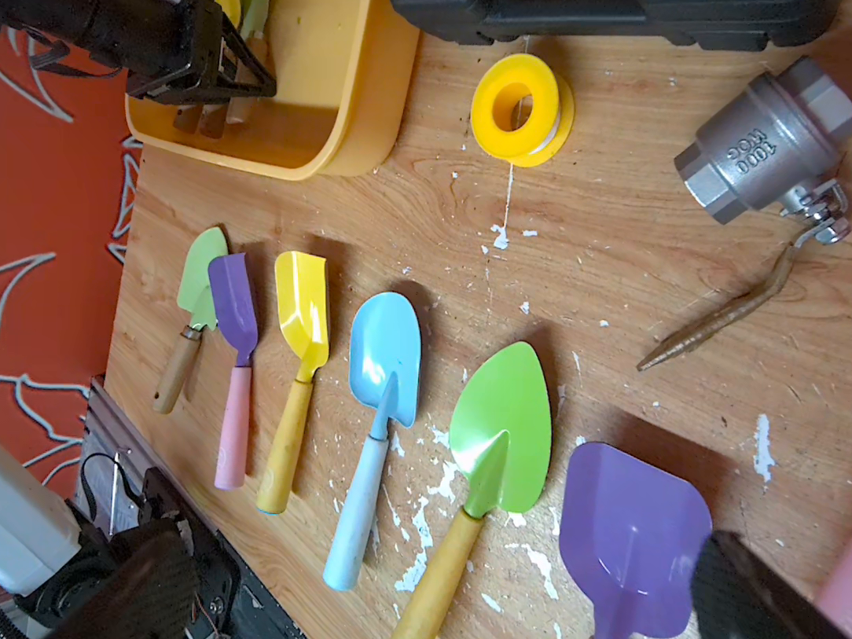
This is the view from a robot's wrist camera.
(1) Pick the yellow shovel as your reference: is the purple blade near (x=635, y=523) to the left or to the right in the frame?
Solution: right
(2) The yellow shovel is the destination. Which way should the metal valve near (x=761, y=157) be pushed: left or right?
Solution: left
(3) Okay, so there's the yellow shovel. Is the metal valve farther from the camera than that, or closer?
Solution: closer
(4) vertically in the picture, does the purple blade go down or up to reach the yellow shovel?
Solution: up
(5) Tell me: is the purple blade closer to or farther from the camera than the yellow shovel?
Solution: closer
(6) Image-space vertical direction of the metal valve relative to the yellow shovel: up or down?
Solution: up
